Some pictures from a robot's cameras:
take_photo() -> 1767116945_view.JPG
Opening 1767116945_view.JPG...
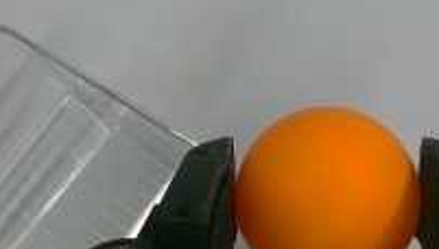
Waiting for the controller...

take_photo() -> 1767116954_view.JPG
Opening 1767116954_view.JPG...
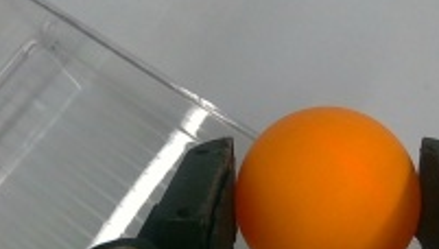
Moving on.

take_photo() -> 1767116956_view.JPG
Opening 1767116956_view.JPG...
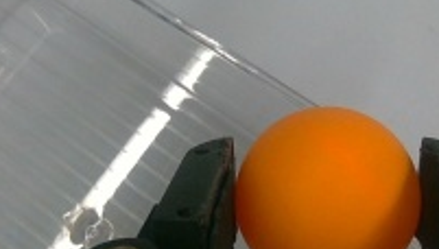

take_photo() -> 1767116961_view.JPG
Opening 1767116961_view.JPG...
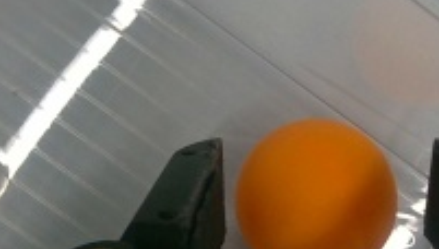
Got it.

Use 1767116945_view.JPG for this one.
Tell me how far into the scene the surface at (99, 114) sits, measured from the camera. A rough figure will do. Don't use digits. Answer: Twelve inches
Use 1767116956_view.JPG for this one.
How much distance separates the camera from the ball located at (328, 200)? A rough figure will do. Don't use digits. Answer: Three inches
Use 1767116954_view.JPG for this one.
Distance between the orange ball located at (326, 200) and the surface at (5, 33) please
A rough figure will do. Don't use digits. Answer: Ten inches
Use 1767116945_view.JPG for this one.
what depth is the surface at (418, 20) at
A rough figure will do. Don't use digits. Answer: Eleven inches
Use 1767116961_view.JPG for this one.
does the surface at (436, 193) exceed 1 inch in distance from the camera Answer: Yes
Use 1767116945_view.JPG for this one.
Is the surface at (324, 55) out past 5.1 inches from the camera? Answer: Yes
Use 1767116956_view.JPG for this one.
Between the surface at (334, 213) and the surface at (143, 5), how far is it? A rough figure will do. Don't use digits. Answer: Seven inches
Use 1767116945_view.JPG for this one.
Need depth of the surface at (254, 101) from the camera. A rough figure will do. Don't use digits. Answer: Eleven inches
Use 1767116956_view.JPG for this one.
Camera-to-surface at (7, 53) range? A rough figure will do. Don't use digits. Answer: Nine inches
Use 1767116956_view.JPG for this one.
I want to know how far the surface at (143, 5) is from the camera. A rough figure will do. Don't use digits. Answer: Nine inches
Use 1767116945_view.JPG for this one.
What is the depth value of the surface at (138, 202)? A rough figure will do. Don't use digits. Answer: Eleven inches
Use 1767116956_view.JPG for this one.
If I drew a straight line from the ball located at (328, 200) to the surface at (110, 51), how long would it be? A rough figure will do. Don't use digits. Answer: Seven inches
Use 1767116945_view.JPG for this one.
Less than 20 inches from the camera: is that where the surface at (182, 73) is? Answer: Yes
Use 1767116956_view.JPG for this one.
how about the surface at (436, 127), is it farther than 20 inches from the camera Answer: No
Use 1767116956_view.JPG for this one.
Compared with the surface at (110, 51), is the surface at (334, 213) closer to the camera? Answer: Yes
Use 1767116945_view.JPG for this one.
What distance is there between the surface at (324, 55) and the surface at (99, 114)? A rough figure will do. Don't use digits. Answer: Five inches
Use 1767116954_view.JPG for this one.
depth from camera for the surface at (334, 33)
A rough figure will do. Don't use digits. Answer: Ten inches
